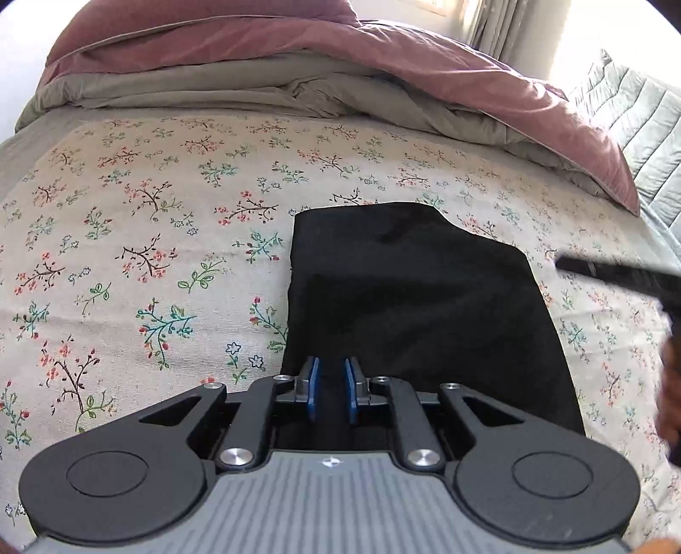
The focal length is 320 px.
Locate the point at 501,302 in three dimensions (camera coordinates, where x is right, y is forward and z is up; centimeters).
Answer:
(13.4, 22.4, -1.0)

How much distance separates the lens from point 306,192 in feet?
1.026

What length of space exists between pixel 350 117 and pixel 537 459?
0.560m

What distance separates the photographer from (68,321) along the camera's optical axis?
0.571 feet

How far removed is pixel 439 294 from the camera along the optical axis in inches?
8.71

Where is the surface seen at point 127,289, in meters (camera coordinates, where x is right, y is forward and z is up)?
(-0.155, 0.204, 0.001)

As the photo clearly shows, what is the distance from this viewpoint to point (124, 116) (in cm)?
39.6

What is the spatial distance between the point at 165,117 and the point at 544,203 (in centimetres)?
66.5

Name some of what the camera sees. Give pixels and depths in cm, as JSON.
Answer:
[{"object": "floral bedsheet", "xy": [149, 239], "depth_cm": 23.9}]

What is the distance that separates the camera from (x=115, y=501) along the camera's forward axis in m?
0.039

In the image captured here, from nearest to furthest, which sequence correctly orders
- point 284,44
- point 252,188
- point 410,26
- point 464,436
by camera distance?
point 464,436, point 252,188, point 284,44, point 410,26

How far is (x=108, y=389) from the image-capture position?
15.6 centimetres

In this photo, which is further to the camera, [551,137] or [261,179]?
[551,137]

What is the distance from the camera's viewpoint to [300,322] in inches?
7.68

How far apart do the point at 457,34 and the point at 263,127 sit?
2.110m

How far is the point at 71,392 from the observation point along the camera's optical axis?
5.70 inches

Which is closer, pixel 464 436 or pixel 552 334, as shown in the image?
pixel 464 436

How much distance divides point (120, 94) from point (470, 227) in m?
0.656
